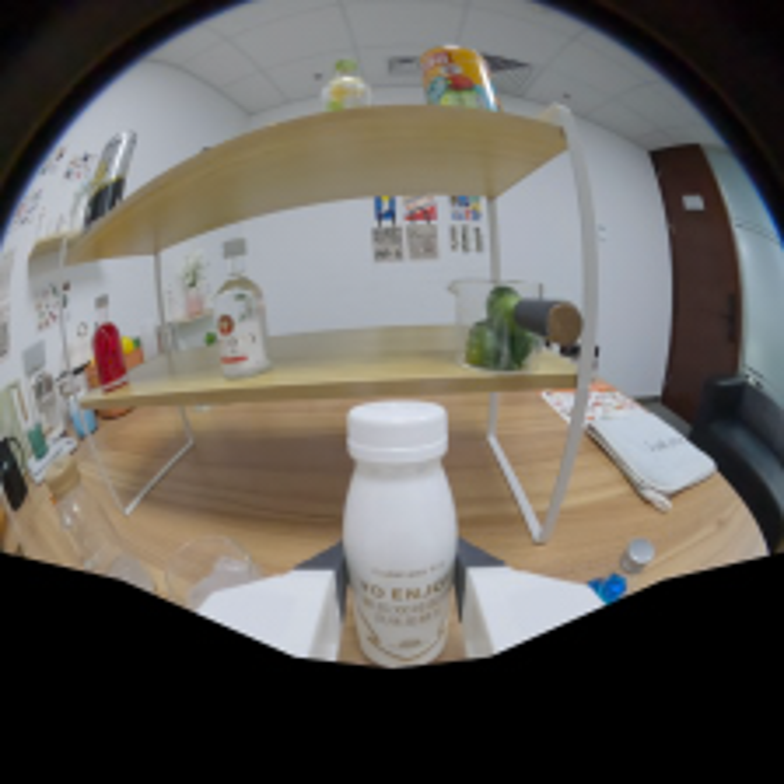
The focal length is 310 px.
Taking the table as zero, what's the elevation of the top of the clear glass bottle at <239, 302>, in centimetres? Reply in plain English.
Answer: It reaches 25.1 centimeters.
